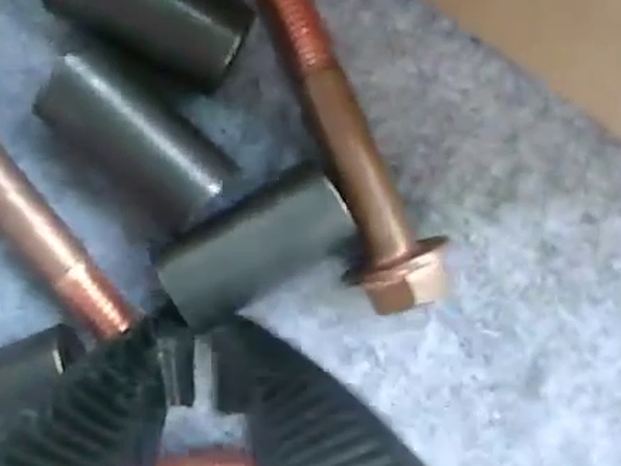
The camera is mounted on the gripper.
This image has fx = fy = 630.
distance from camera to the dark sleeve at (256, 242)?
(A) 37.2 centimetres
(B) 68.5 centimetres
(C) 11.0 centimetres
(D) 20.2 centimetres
C
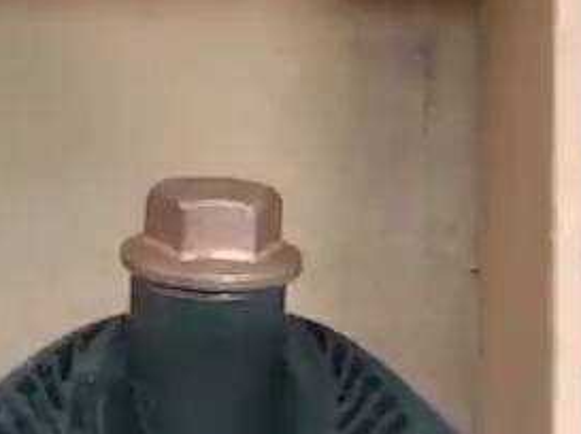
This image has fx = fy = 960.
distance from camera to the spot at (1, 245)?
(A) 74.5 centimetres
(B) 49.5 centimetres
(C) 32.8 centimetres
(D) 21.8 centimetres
D
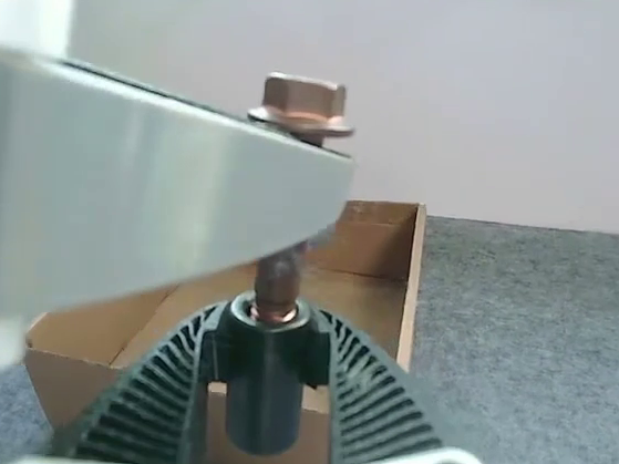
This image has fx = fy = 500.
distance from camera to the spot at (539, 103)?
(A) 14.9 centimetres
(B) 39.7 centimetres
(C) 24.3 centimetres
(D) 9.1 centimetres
B
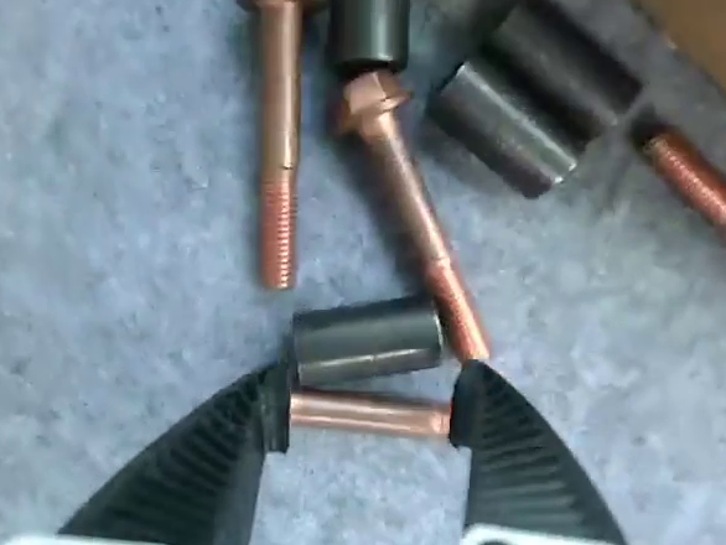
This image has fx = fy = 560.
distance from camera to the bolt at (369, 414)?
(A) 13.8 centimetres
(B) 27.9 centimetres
A
